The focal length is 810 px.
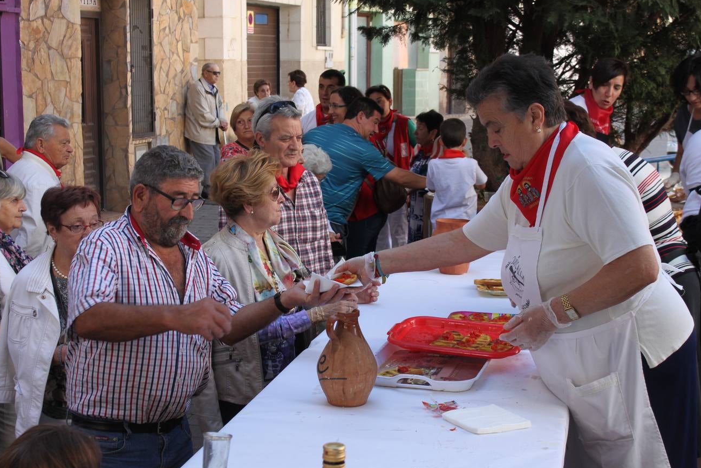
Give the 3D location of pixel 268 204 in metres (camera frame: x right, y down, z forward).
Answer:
(-0.32, -0.12, 3.15)

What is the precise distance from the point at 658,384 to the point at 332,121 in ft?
14.4

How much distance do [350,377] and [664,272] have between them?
1.19m

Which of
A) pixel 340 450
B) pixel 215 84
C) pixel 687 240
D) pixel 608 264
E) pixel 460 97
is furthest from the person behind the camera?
pixel 215 84

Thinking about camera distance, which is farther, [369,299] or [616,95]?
[616,95]

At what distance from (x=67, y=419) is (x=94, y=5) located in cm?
806

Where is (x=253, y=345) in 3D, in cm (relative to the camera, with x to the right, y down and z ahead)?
(-36, 42, 304)

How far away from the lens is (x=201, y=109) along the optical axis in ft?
37.4

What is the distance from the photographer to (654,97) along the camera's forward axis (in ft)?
22.0

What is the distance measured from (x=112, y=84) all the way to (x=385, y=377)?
8.64m

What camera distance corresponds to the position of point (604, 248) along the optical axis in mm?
2317

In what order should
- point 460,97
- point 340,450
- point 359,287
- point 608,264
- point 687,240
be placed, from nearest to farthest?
1. point 340,450
2. point 608,264
3. point 359,287
4. point 687,240
5. point 460,97

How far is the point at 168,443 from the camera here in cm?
256

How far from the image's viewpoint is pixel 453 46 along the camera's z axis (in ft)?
22.5

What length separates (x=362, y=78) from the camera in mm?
20036

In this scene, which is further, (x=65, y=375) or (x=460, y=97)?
(x=460, y=97)

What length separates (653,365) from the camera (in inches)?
102

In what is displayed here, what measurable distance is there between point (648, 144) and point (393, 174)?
3.35m

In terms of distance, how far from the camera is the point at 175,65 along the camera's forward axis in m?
11.4

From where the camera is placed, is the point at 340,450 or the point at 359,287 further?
the point at 359,287

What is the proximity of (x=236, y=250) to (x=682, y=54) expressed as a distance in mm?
4738

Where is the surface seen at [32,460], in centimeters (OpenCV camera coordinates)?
(-66, 47, 168)

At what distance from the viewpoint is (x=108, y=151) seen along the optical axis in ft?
34.1
